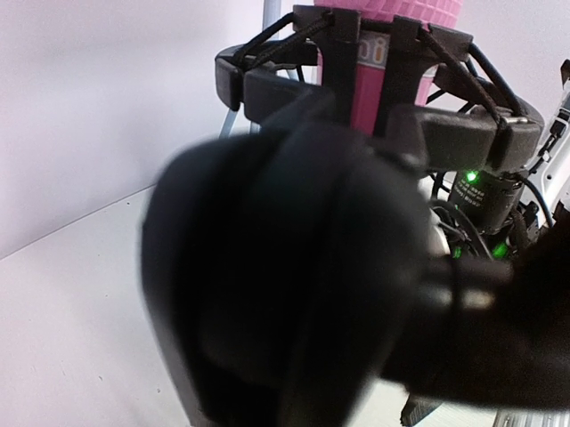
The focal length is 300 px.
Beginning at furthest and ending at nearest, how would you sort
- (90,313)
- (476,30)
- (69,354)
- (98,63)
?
(476,30), (98,63), (90,313), (69,354)

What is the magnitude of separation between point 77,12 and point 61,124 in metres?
0.195

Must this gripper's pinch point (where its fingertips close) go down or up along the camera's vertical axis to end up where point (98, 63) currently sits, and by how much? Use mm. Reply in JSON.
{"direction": "up", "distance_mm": 304}

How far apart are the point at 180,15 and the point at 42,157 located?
1.230 ft

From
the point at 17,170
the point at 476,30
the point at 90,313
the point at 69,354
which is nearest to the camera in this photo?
the point at 69,354

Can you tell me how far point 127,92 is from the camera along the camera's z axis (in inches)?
19.43

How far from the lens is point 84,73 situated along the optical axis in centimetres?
41.1

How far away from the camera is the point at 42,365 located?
26.1 centimetres

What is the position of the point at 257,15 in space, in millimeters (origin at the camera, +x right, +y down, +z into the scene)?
(-45, -472, 639)

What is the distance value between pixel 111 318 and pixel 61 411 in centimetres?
14.3

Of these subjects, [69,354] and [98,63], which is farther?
[98,63]

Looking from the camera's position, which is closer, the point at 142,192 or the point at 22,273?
the point at 22,273

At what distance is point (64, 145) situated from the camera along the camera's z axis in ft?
1.429

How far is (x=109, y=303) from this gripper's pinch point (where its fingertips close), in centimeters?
35.7

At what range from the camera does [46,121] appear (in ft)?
1.287

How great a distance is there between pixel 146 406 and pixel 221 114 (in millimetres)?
623

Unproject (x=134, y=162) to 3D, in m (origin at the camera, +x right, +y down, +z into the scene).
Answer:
(-0.288, -0.094, 0.569)

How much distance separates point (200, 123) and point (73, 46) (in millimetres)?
338

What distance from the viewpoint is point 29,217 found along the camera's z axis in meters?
0.423

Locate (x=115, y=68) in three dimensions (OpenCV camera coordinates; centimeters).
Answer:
(-28.9, -25.0, 45.2)

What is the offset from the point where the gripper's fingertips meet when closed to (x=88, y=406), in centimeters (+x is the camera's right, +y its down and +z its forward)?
(-20.5, 16.5, 14.5)

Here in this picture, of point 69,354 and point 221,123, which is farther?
point 221,123

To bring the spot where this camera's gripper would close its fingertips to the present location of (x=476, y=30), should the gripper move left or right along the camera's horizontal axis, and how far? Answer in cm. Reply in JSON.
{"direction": "right", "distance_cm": 48.2}

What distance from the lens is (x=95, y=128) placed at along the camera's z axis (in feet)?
1.549

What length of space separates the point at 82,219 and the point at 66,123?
0.597ft

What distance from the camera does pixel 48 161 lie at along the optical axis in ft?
1.380

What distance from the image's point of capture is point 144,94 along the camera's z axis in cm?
52.4
